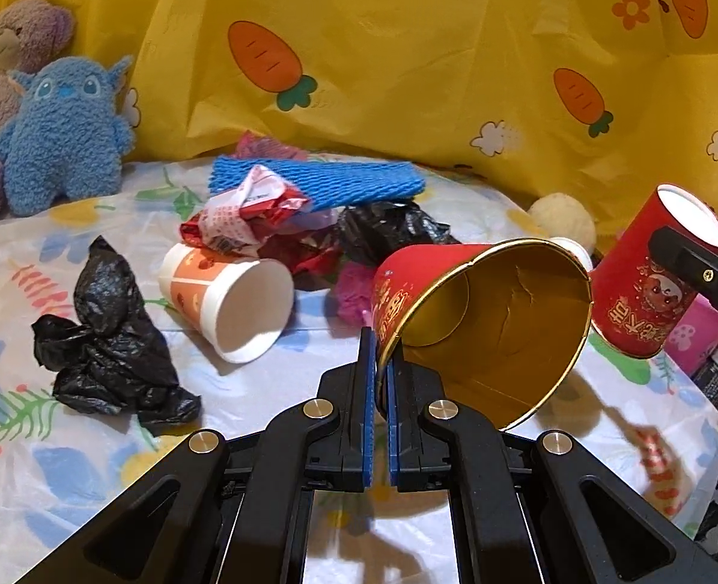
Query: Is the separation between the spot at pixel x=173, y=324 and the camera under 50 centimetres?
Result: Yes.
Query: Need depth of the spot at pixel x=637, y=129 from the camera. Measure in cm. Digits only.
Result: 52.8
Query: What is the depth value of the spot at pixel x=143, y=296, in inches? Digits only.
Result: 10.4
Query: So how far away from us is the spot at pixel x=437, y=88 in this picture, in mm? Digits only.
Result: 434
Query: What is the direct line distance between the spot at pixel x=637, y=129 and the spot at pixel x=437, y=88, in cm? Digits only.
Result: 47.4
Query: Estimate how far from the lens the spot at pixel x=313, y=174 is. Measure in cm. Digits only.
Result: 27.6
